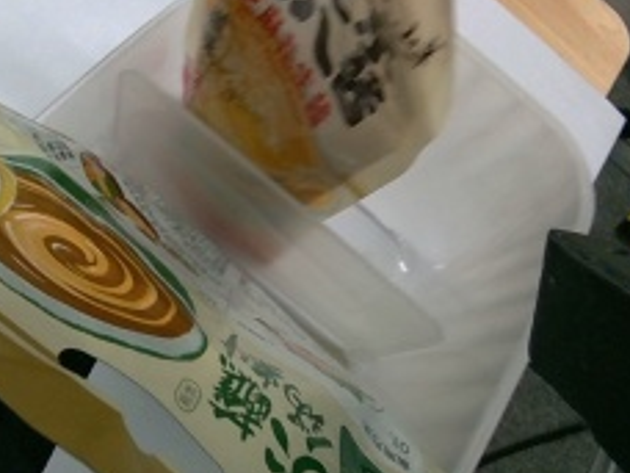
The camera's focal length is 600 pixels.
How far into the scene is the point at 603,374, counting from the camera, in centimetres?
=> 8.6 cm
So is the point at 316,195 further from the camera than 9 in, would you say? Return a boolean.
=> False
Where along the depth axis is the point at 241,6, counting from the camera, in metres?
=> 0.164 m
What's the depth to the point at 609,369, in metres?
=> 0.085 m
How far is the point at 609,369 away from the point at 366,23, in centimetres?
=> 8.5 cm
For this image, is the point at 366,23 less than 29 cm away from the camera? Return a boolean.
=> True
